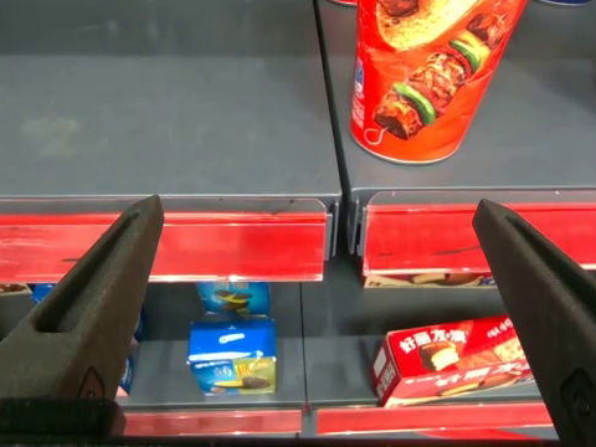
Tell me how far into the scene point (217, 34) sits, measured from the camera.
29.9 centimetres
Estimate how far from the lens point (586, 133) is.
24.1 centimetres
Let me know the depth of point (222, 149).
22.8 centimetres
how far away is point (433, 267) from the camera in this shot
22.2 centimetres
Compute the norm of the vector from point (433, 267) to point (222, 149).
13.4 centimetres
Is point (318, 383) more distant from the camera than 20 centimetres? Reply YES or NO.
YES
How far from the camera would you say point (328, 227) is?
21.0 centimetres
